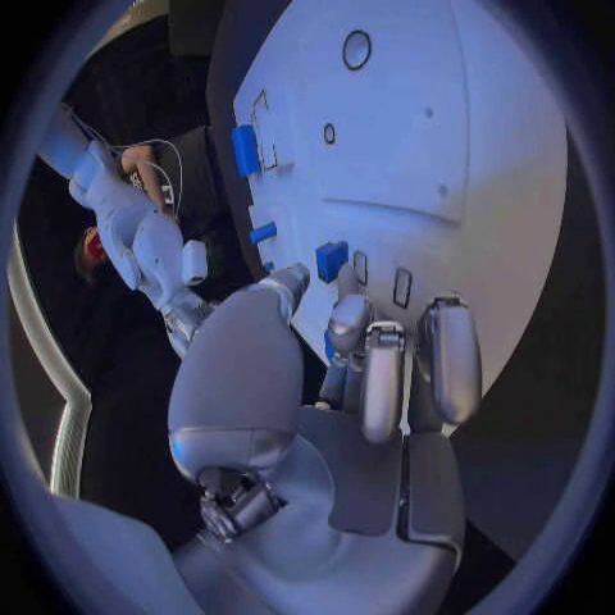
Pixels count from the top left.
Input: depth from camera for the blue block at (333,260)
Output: 12.8 cm
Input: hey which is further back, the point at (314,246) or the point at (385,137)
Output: The point at (314,246)
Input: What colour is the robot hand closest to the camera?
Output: Grey and silver
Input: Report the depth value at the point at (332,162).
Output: 11.3 cm
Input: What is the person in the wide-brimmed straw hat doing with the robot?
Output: The person in the background isn't wearing a wide-brimmed straw hat.
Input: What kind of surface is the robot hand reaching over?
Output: A smooth white board or tabletop
